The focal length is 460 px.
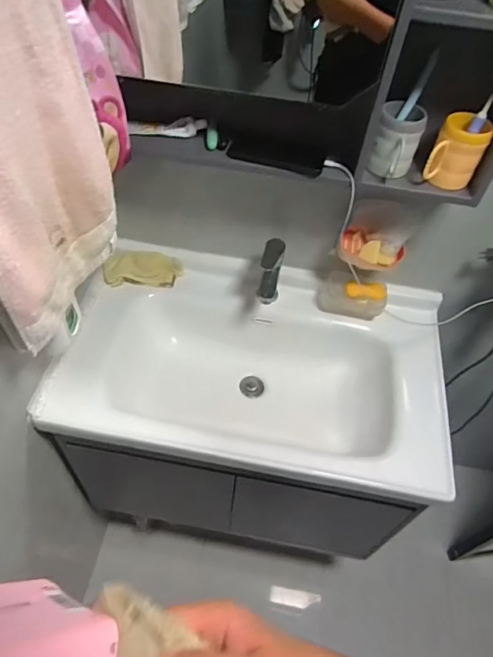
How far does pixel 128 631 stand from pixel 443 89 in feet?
2.701

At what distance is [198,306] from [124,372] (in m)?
0.240

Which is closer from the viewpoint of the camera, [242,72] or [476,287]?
[476,287]

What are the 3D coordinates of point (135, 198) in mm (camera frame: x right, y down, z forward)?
(-266, -305, 1114)

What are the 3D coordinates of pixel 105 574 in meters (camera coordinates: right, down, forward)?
(-0.440, 0.773, 1.359)

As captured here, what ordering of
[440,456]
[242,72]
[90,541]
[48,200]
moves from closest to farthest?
1. [48,200]
2. [440,456]
3. [90,541]
4. [242,72]

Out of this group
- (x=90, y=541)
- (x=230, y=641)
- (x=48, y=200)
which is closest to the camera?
(x=230, y=641)

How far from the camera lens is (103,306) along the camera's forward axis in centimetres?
105.1

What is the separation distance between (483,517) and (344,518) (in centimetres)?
45.7

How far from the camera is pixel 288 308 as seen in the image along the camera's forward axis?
1.122 m

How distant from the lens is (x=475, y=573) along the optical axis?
148.4 cm

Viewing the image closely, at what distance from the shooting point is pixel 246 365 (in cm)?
114.0

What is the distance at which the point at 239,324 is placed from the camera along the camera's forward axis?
113.9 centimetres

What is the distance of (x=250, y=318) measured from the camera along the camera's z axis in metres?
1.139

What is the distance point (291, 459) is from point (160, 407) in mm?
333

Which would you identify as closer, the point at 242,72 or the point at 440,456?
the point at 440,456

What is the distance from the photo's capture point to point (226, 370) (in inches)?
44.60

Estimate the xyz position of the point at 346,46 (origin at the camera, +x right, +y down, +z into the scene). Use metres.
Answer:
(0.275, -0.772, 1.333)

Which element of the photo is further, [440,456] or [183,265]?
[183,265]

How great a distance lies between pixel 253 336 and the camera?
113.8 centimetres

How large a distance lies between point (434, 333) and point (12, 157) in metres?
0.894

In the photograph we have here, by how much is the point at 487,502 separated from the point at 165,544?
3.445 ft

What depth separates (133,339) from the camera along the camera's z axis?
105.9cm
